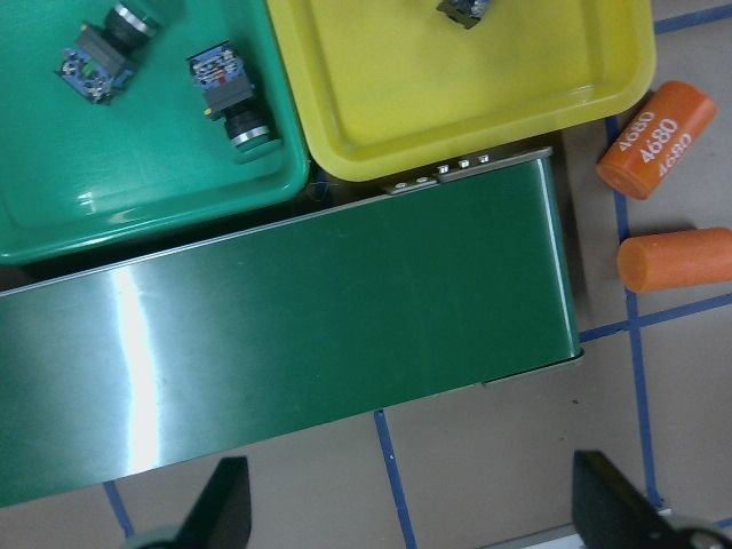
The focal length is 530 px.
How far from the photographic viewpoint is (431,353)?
0.381 m

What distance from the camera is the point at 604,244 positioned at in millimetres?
450

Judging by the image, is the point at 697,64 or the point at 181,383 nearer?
the point at 181,383

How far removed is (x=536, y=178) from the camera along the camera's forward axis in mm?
360

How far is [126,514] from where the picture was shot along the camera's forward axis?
0.472 metres

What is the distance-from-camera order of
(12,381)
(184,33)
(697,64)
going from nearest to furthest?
1. (12,381)
2. (184,33)
3. (697,64)

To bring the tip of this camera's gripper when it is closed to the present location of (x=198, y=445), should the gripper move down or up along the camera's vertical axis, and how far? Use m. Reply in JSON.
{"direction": "down", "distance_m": 0.065}

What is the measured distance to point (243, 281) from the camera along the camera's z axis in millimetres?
358

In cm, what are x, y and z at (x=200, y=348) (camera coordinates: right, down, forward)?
(-11.5, 5.1, 36.6)

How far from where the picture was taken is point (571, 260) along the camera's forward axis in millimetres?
451

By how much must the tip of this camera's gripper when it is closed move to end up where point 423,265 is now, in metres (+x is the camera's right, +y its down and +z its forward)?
(0.026, -0.064, 0.206)

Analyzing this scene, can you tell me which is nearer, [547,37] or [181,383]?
[181,383]

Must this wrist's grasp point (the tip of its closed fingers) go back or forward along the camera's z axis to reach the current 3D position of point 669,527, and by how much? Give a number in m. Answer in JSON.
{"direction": "back", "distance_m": 0.049}

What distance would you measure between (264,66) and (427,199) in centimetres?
15.1

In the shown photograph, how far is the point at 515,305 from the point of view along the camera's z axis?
1.243ft

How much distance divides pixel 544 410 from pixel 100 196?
415 millimetres

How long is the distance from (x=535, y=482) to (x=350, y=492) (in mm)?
174

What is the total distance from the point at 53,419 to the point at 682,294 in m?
0.512

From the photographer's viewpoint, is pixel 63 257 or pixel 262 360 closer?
pixel 262 360

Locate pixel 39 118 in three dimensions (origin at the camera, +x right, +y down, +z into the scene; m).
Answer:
(-0.241, -0.115, 0.388)

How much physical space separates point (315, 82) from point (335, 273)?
13.8 centimetres

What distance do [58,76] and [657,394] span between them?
1.807ft

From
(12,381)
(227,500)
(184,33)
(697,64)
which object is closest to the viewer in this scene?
(227,500)

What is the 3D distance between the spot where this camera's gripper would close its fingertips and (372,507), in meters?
0.367

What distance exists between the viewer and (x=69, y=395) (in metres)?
0.365

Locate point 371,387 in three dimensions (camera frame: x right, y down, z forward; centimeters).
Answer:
(0.2, 8.1, 38.3)

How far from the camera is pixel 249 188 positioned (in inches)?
15.79
